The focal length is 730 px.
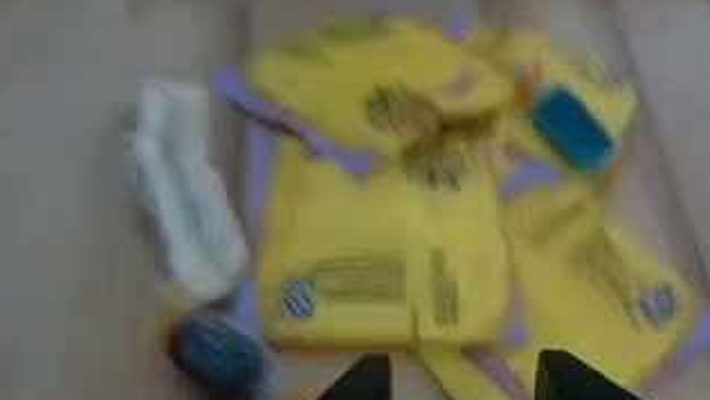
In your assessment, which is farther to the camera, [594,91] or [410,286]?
[594,91]

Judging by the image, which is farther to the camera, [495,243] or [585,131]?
[585,131]

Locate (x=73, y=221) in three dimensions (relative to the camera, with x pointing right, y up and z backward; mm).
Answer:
(-81, -6, -211)

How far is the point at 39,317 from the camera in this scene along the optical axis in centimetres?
18.9

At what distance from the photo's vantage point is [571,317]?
0.20 meters

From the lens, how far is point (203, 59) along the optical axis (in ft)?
0.88

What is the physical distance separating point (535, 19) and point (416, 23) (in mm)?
57

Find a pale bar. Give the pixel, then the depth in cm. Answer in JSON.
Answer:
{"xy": [174, 187], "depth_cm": 20.5}

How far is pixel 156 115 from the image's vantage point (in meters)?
0.22

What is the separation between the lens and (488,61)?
262 millimetres

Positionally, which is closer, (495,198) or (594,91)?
(495,198)

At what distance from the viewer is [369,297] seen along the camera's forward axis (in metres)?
0.19

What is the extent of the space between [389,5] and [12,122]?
0.15 m

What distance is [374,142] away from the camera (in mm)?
222

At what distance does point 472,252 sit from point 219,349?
7.6 cm

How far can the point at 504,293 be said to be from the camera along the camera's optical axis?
0.20 m

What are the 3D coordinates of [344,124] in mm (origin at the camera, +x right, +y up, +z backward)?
(-3, 23, -229)

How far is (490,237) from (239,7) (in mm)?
143
